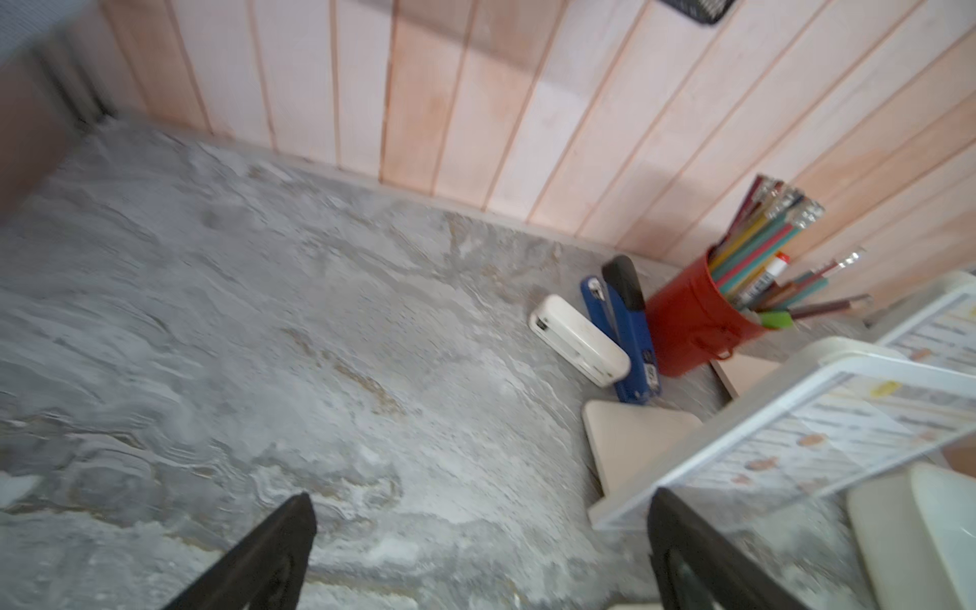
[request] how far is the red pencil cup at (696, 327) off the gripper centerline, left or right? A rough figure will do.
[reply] 21 cm to the right or so.
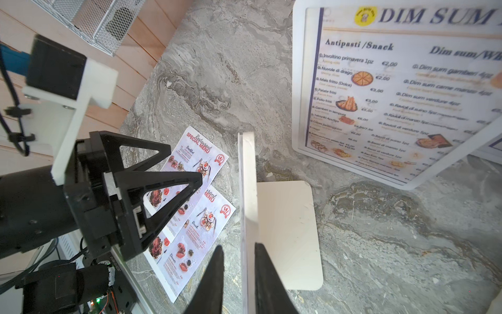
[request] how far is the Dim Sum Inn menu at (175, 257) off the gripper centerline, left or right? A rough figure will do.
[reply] 14 cm to the left or so.
